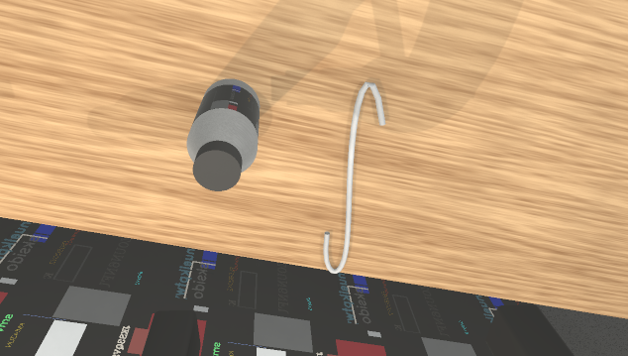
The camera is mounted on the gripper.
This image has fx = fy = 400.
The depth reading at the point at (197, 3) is 290 mm.
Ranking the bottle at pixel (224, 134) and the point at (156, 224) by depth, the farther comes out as the point at (156, 224).
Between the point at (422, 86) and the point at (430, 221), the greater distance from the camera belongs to the point at (430, 221).
